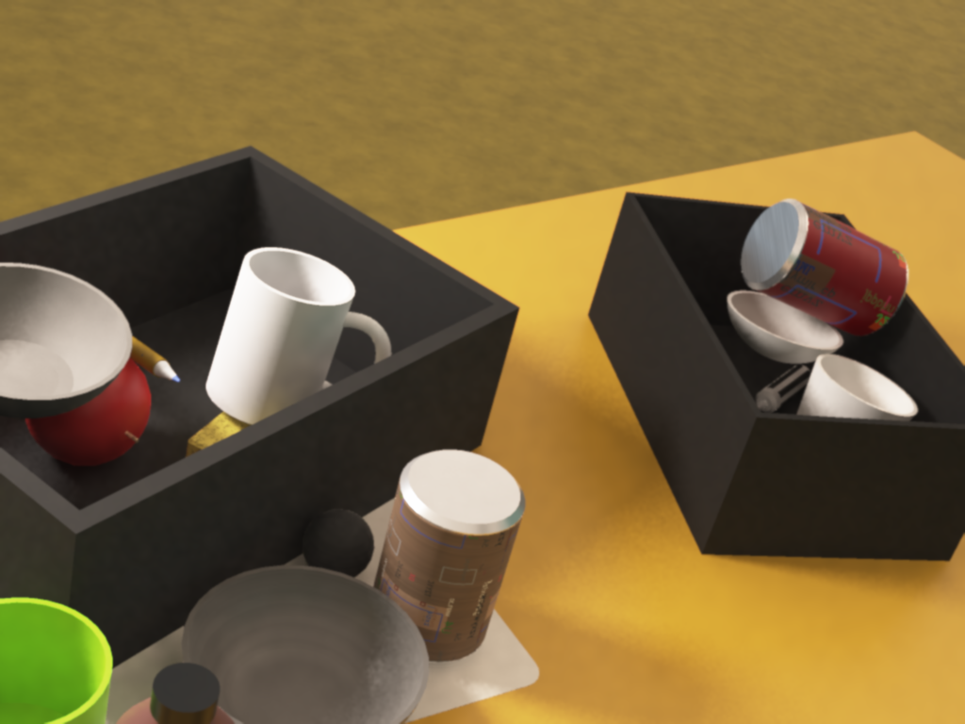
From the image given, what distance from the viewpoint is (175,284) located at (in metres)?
1.124

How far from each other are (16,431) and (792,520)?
1.727 ft

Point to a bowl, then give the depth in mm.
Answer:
[307,649], 878 mm

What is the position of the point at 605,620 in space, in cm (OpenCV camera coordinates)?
(7.9, 16.6, 96.4)

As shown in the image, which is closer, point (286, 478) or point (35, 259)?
point (286, 478)

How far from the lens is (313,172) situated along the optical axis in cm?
278.1

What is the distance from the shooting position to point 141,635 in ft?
2.775

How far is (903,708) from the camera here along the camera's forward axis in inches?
37.75

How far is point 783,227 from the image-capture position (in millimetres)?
1130

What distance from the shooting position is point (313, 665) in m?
0.869

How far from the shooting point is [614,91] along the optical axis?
11.282ft

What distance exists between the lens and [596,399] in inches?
46.27

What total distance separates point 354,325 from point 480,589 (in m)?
0.197

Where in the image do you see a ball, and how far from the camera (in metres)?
(338, 542), 0.910 metres

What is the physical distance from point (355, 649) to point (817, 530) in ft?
1.176

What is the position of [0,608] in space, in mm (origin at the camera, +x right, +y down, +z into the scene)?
(-243, 124, 757)

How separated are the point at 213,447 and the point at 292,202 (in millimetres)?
325

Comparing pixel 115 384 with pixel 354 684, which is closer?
pixel 354 684

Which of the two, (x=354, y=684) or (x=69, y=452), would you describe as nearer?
(x=354, y=684)
